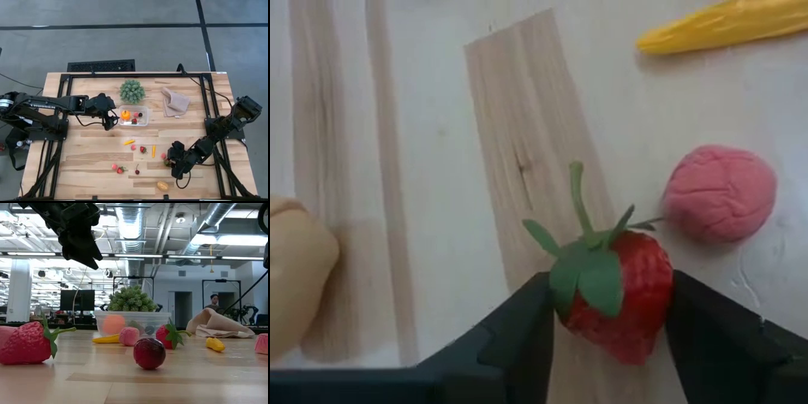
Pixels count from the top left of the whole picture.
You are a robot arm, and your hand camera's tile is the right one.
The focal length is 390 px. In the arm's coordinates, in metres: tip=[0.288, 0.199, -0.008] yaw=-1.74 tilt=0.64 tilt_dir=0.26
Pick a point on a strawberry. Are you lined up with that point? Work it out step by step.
Strawberry: at (614, 292)
Spot straight below the gripper: (610, 285)
Offset right in the image ≈ 0.005 m
Offset up in the image ≈ -0.003 m
Image right, in the arm's axes = (cos(yaw), sin(yaw)) = (cos(-1.74), sin(-1.74)) = (-0.168, -0.986)
Image up, in the arm's axes = (-sin(yaw), cos(yaw)) = (0.986, -0.168)
Move = offset right * image right + offset up * image up = 0.005 * (-0.168, -0.986) + (-0.003) * (0.986, -0.168) = (-0.004, -0.004) m
New position = tip + move = (0.288, 0.199) + (-0.004, -0.004) = (0.284, 0.195) m
Distance to move = sqrt((-0.004)^2 + (-0.004)^2) = 0.006 m
Lined up (within 0.02 m)? 0.006 < 0.02, so yes
